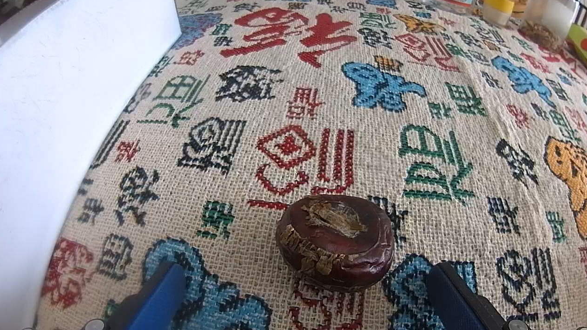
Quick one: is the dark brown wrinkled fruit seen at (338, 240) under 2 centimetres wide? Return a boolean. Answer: false
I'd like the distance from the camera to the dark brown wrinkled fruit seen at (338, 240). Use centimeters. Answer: About 9.4 centimetres.
